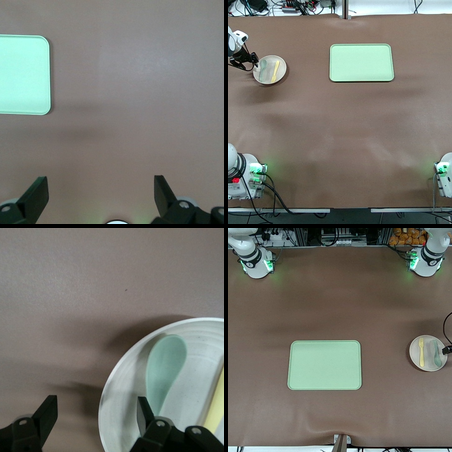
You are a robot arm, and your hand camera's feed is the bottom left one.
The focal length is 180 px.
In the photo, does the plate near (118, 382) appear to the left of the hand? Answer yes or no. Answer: No.
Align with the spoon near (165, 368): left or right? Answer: Right.
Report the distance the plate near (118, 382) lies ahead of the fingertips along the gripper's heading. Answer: Approx. 2.9 centimeters.
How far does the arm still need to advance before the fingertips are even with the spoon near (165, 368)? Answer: Approx. 2.4 centimeters.
